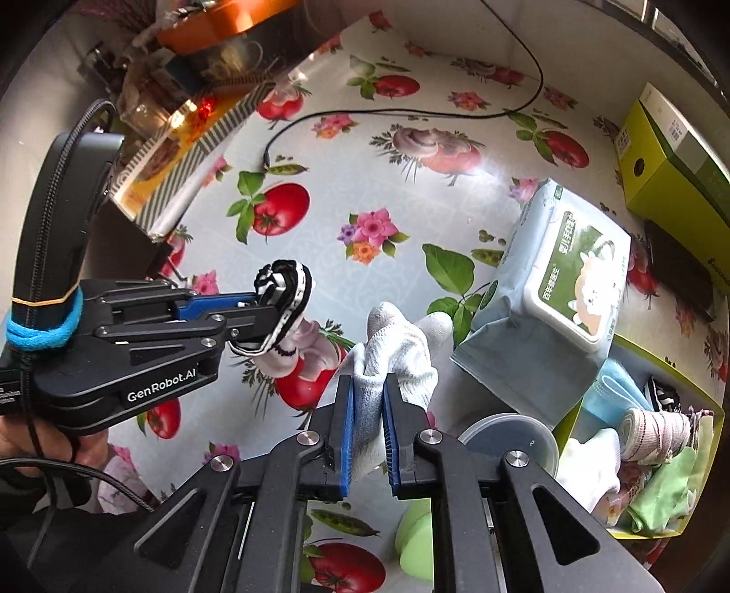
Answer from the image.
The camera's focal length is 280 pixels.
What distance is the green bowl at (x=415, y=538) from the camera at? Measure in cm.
11.9
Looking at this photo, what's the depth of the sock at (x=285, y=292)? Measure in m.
0.169
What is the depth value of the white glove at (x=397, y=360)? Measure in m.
0.122
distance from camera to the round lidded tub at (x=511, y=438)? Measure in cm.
12.8
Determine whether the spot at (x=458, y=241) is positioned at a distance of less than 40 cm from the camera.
yes
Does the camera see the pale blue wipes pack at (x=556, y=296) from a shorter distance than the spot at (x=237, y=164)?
yes
